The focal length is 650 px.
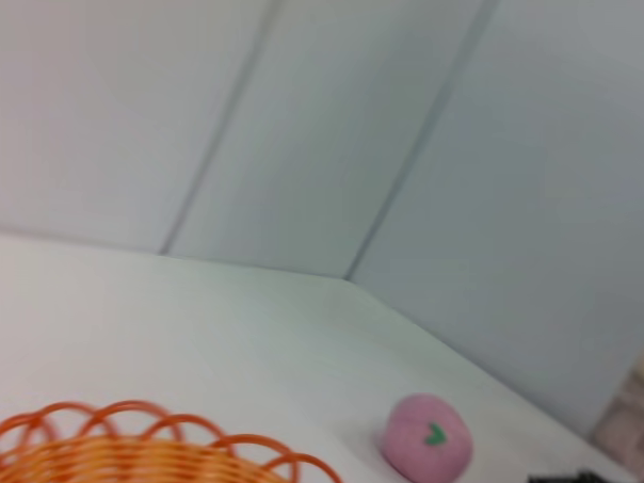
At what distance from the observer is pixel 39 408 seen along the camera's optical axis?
0.30 meters

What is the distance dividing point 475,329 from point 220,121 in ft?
1.51

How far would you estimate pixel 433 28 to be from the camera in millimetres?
797

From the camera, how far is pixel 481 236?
0.87m

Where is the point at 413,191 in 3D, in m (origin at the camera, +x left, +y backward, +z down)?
(-0.129, -0.918, -0.071)

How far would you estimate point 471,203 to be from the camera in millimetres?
882

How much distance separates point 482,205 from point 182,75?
0.47 m

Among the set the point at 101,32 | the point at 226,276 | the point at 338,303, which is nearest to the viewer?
the point at 101,32

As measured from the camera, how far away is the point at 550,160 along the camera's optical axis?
2.761 feet

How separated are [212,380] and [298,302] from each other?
27.5 cm

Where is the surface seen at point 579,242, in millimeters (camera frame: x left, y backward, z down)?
(-321, -821, 1)

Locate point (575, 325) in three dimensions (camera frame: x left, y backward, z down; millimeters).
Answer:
(-315, -818, 105)

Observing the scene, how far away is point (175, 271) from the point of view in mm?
566

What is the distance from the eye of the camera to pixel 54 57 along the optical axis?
0.46 meters

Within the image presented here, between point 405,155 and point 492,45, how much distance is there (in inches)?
7.27

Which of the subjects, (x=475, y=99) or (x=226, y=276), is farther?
(x=475, y=99)

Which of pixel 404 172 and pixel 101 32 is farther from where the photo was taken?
pixel 404 172

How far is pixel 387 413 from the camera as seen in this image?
0.53 meters

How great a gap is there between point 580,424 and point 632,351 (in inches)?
4.34

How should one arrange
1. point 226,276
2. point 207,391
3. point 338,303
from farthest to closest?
1. point 338,303
2. point 226,276
3. point 207,391

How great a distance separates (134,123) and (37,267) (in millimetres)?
157

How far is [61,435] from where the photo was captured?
293mm

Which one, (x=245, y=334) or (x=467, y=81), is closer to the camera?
(x=245, y=334)
